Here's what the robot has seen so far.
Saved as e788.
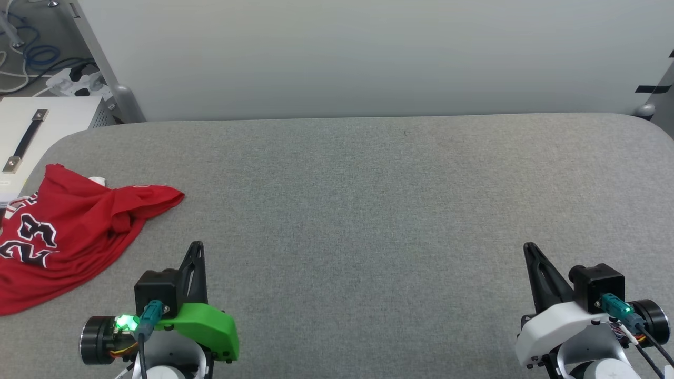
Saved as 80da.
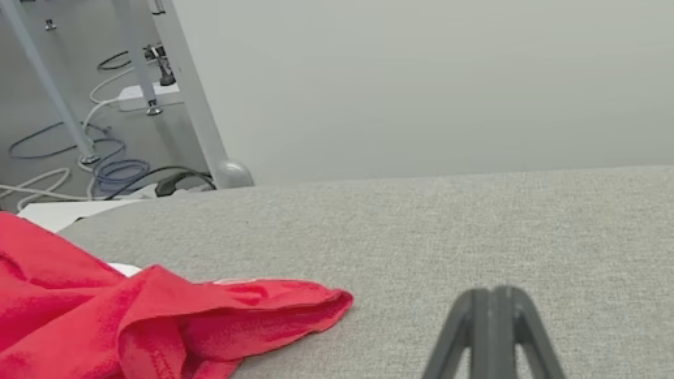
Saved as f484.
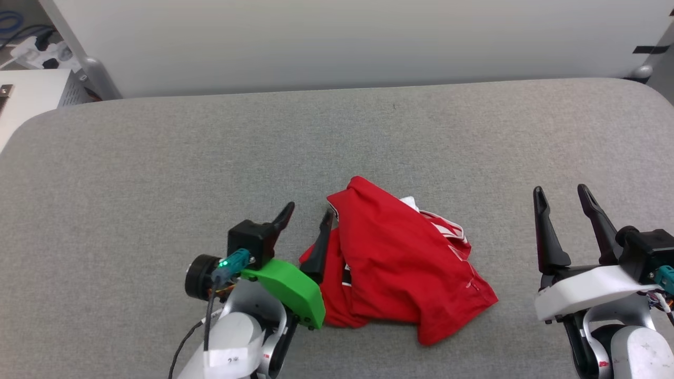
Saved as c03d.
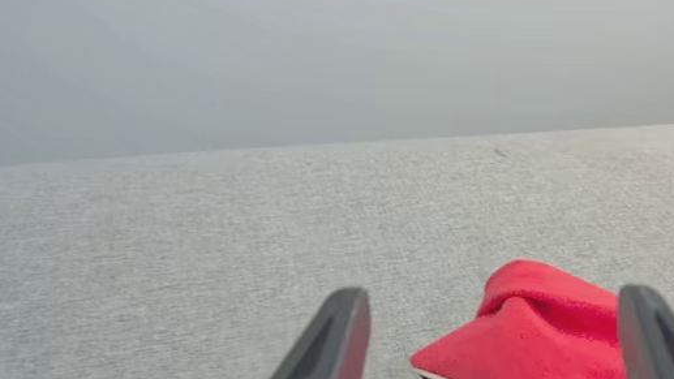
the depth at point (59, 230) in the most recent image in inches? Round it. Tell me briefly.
Approximately 13in.
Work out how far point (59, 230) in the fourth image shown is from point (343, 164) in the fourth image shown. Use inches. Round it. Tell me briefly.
roughly 6in
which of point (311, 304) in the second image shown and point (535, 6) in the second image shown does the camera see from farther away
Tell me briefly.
The more distant is point (535, 6) in the second image shown.
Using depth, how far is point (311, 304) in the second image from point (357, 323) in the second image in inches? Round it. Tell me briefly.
I'd say 1in.
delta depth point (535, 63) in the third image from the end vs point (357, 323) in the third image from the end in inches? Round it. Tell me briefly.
Depth difference is 12in.
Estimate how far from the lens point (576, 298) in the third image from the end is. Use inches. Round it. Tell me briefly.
Depth: 12in.
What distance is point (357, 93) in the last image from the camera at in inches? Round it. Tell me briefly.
Its depth is about 25in.
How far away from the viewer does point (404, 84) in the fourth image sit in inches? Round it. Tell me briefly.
25in.
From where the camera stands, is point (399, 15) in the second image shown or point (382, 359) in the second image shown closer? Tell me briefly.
Point (382, 359) in the second image shown is nearer.
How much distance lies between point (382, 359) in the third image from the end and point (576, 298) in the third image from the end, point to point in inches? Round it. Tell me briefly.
It comes to 4in.
